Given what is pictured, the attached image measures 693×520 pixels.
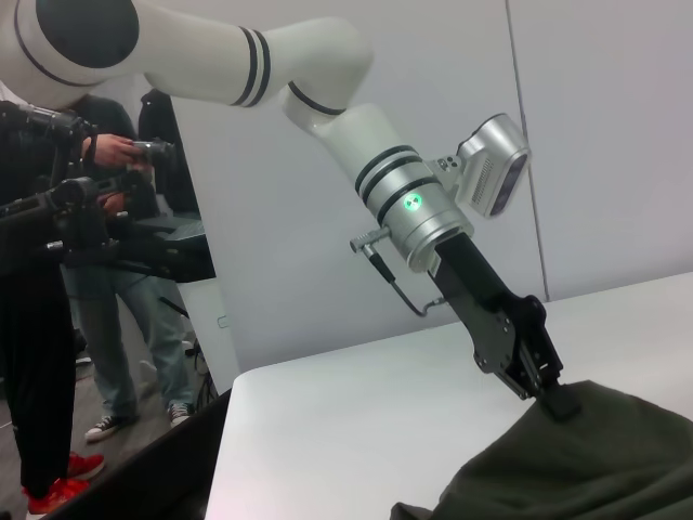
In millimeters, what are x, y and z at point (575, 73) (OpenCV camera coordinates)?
(261, -222, 777)

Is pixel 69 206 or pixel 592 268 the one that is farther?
pixel 69 206

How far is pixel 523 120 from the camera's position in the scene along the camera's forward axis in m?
0.786

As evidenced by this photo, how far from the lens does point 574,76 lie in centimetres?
77.8

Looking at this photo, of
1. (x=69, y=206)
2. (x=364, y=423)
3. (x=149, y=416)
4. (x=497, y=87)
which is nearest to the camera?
(x=364, y=423)

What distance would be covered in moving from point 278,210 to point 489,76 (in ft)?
0.962

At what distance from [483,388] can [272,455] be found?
7.85 inches

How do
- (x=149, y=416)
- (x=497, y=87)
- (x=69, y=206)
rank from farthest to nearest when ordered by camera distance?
(x=149, y=416), (x=69, y=206), (x=497, y=87)

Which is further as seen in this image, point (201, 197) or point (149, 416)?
point (149, 416)

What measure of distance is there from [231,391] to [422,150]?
0.359 meters

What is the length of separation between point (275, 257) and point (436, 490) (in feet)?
1.329

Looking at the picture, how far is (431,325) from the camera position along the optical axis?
82.5cm

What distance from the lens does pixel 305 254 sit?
0.797 metres

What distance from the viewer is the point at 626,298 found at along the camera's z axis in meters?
0.765

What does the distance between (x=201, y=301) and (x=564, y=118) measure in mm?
1132

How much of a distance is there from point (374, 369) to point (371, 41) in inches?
14.52

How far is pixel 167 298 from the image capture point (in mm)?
1964

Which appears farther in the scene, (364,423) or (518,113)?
(518,113)

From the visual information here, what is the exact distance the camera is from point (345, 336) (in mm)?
821

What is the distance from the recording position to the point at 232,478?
0.536 m

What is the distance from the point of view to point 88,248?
1471 mm

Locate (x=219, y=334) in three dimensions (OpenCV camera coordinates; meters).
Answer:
(-0.340, 0.183, 1.671)

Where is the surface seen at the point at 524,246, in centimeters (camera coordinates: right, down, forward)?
(21.4, -2.0, 81.8)
